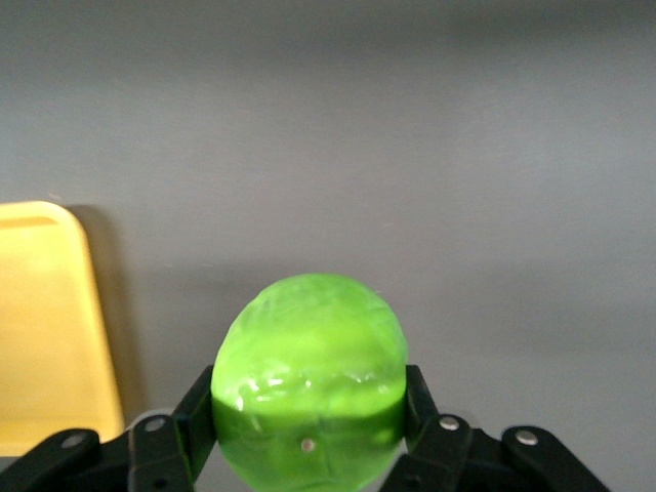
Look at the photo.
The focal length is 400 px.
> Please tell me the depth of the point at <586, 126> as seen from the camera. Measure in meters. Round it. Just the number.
0.32
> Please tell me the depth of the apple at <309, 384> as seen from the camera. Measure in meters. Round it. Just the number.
0.13
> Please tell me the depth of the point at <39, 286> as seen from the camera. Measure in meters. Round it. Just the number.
0.40
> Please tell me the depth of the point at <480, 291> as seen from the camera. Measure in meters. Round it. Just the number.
0.35
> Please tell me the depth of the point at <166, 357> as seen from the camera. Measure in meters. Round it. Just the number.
0.40
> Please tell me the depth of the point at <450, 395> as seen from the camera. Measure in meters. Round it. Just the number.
0.37
